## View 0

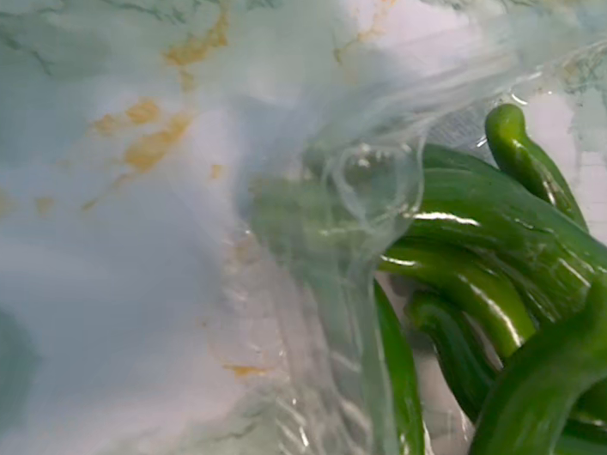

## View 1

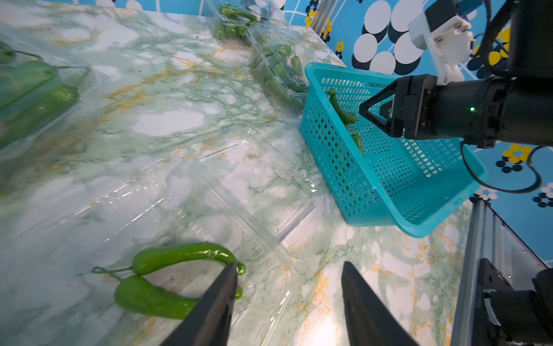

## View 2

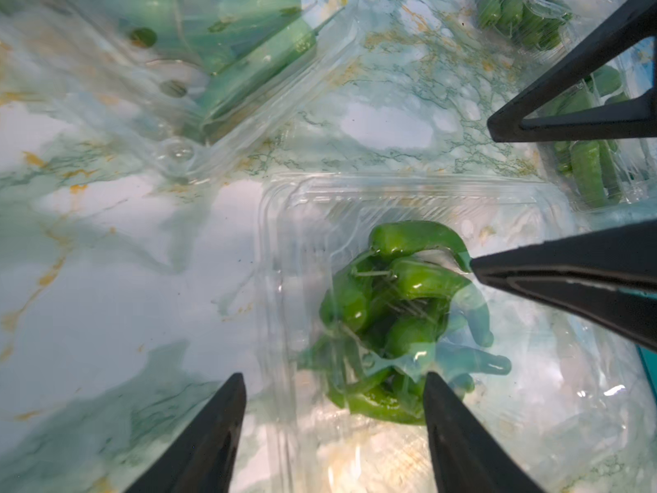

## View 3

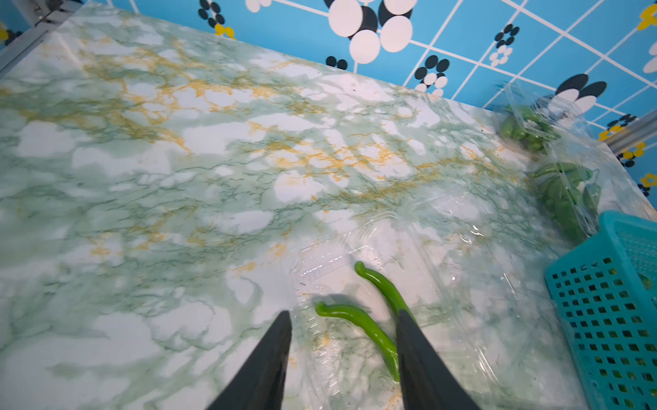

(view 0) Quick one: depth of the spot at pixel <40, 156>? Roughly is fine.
11 cm
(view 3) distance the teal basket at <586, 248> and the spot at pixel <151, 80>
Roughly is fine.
58 cm
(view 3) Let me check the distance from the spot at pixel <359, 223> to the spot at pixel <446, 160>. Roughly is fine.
21 cm
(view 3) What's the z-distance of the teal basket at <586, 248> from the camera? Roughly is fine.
27 cm
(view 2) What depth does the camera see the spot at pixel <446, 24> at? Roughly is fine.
28 cm
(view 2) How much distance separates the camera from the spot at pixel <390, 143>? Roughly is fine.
21 cm
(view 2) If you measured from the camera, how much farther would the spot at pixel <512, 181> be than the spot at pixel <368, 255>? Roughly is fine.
10 cm
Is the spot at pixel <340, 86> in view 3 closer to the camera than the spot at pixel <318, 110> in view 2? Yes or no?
no
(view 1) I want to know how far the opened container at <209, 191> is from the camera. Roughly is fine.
24 cm
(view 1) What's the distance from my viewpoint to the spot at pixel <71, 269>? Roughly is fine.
16 cm
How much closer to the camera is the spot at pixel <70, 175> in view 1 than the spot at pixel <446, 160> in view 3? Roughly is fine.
20 cm
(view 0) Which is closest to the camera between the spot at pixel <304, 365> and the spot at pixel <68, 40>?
the spot at pixel <68, 40>
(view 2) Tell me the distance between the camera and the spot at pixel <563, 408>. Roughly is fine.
22 cm
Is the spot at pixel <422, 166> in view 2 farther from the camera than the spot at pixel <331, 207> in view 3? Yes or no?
no
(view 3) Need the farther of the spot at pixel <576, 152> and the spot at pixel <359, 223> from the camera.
the spot at pixel <576, 152>
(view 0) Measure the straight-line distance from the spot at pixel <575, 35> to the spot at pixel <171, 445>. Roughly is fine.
17 cm
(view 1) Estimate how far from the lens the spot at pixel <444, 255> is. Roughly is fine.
37 cm
